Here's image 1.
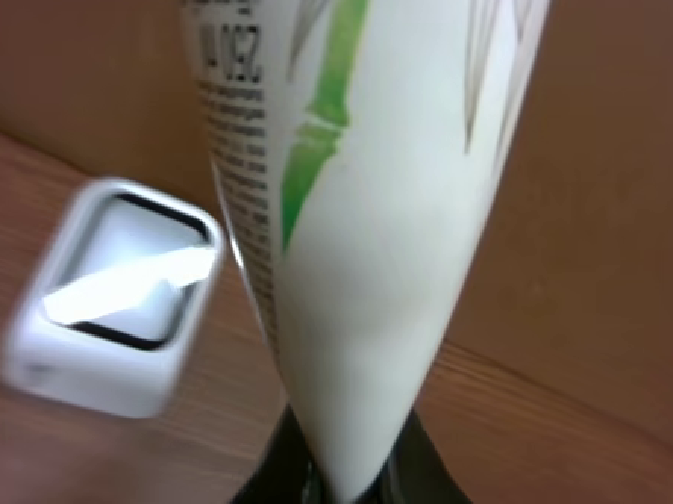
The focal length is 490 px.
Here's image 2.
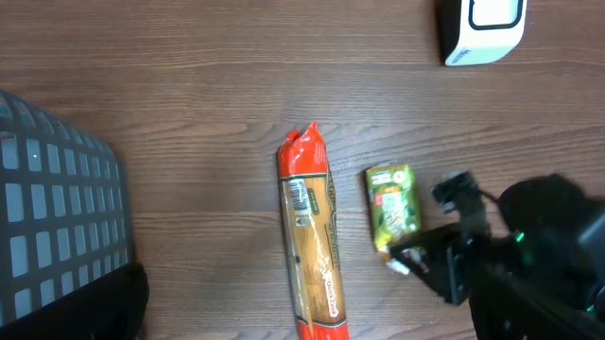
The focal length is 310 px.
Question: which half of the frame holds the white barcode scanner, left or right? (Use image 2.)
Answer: right

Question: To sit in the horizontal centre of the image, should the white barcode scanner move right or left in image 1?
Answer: right

